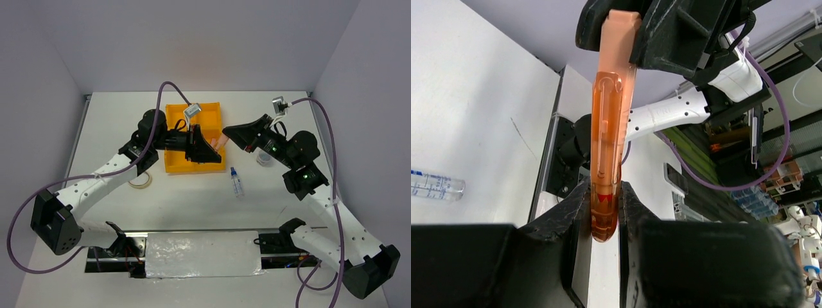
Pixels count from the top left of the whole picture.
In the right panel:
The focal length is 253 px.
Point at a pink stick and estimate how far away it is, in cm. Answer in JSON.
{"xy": [612, 115], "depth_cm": 9.5}
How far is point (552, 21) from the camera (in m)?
0.607
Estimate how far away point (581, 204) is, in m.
0.102
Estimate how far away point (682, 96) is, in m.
0.491
